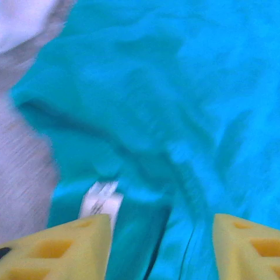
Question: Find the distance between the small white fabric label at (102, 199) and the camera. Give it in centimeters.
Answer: Maybe 10.4 centimeters.

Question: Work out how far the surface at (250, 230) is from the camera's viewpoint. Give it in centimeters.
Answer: It's about 7.2 centimeters away.

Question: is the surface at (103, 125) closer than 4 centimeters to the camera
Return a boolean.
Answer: False

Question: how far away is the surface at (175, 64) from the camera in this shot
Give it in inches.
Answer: It's 4.5 inches away.

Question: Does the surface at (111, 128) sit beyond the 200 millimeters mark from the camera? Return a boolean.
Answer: False

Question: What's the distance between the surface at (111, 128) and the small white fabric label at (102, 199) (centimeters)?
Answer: I get 3.2 centimeters.

